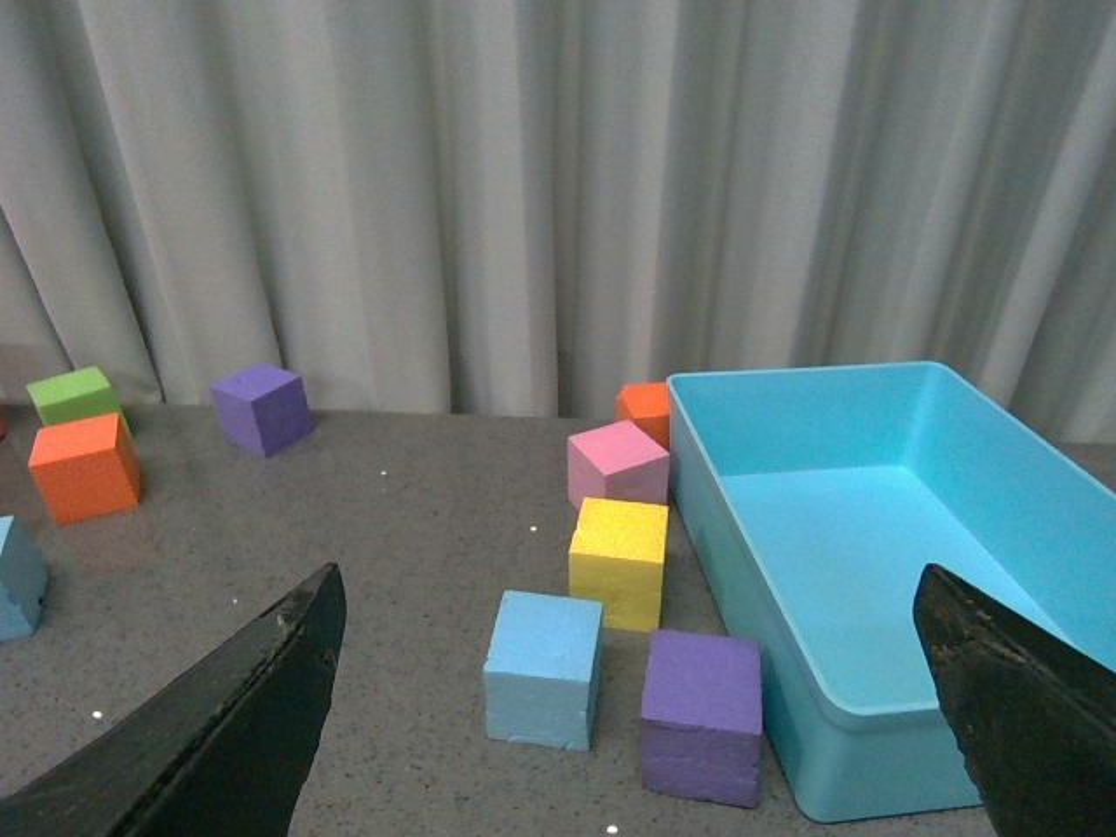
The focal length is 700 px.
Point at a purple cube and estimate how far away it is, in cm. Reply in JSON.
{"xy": [703, 705], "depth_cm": 34.4}
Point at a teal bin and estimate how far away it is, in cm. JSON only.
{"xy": [823, 483], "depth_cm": 60.4}
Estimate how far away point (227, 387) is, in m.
0.64
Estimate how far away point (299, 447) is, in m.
0.67
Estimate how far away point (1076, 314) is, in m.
0.67
